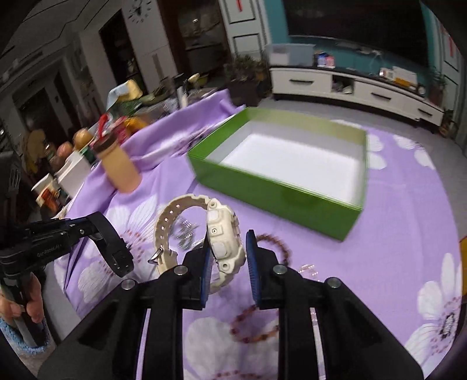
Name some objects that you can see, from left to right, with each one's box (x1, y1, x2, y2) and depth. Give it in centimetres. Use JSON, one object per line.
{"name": "orange bottle", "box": [93, 133, 141, 193], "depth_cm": 33.8}
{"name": "green box", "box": [188, 108, 367, 241], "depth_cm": 30.8}
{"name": "potted plant", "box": [224, 55, 260, 106], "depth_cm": 167.0}
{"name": "brown bead bracelet", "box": [230, 234, 290, 344], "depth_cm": 16.1}
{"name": "potted plant", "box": [255, 59, 267, 82], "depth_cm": 156.3}

